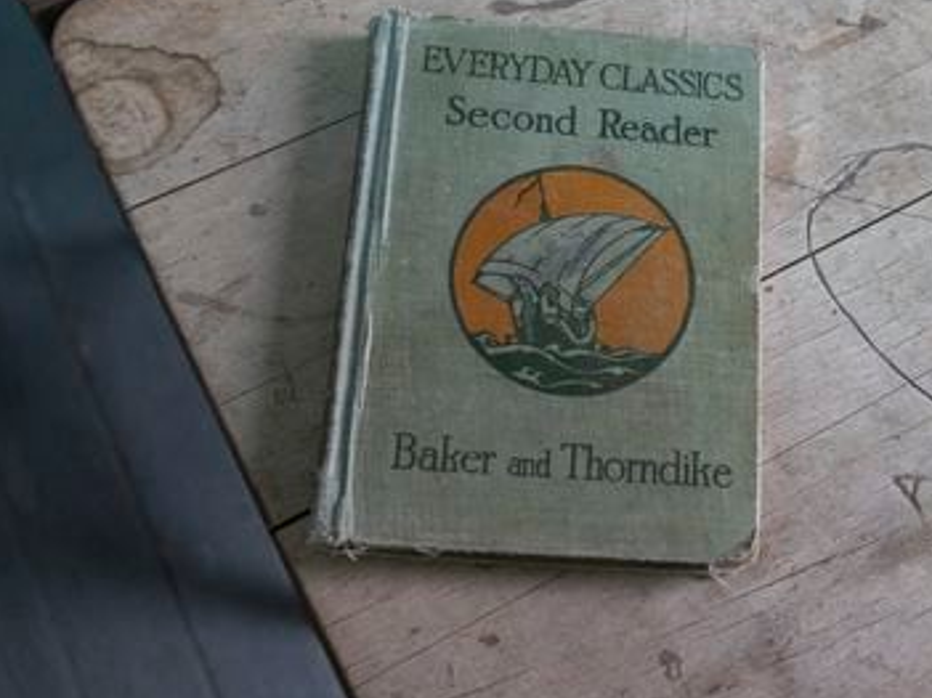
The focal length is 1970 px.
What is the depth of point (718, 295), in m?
0.66
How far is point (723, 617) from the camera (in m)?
0.64
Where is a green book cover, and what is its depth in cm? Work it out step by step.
Location: (548, 301)
Edges: (537, 556), (564, 30)
Apparent size = √((564 − 537)² + (556 − 30)²) = 527 px
Physical size ≈ 17.4 cm
Distance from the camera = focal length × physical size ÷ apparent size = 1970 × 17.4 ÷ 527 = 65.0 cm
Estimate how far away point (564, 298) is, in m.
0.65
